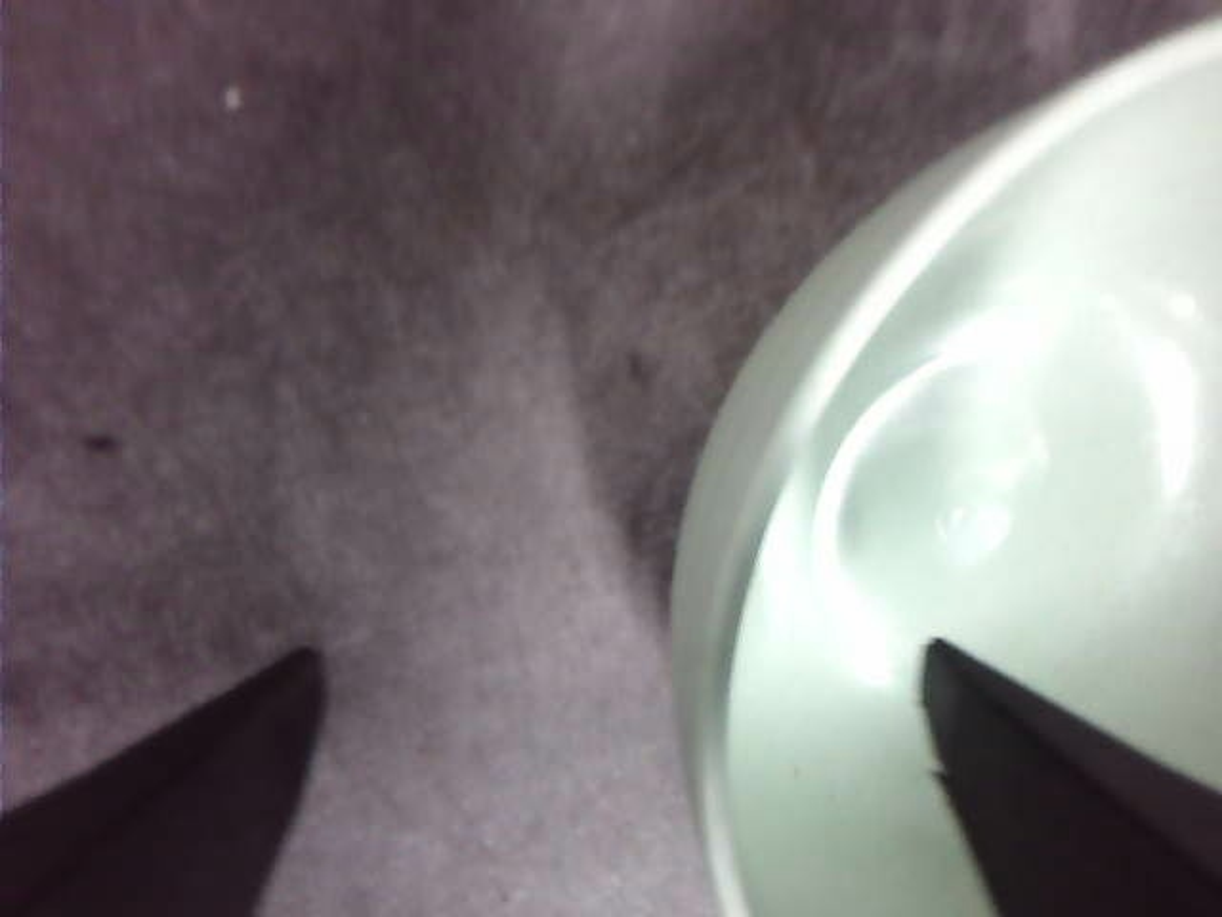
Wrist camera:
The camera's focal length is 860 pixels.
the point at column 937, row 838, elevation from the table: 1 inch
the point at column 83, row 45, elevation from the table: 0 inches
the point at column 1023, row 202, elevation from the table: 1 inch
